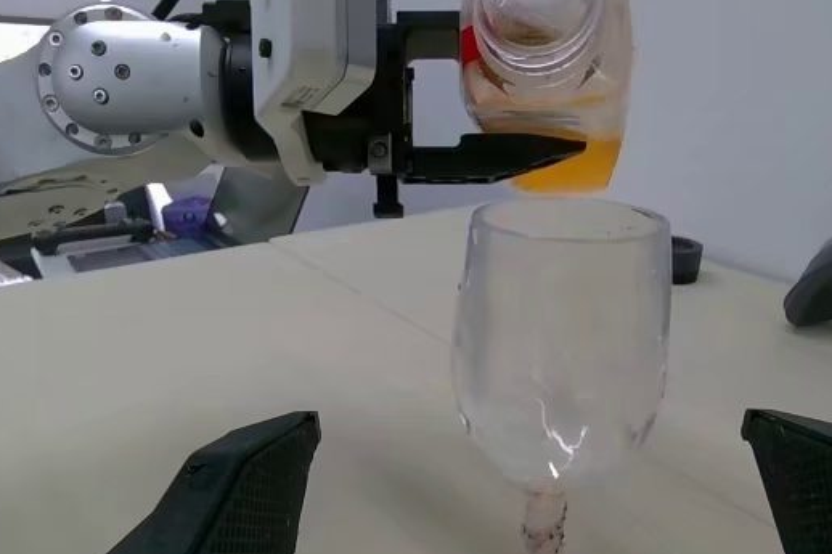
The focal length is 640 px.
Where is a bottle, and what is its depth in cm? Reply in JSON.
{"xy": [546, 55], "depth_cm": 20.4}
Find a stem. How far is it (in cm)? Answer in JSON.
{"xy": [546, 508], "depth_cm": 21.1}
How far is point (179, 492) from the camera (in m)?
0.071
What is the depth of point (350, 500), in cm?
32.8
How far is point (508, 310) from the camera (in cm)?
17.6
